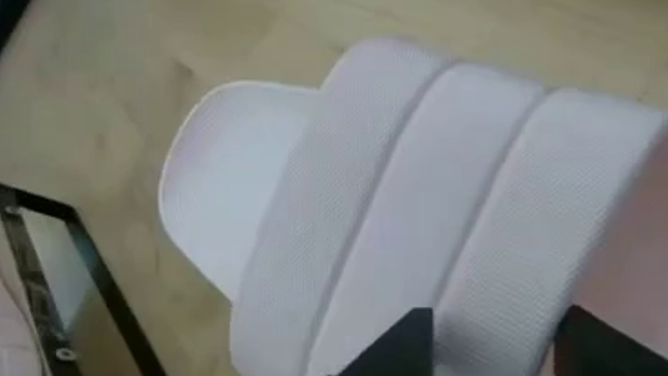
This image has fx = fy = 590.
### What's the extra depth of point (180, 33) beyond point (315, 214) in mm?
253 millimeters.

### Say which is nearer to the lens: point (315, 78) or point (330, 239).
Point (330, 239).

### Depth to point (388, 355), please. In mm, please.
81 millimeters.

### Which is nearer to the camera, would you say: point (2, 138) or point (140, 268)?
Point (140, 268).

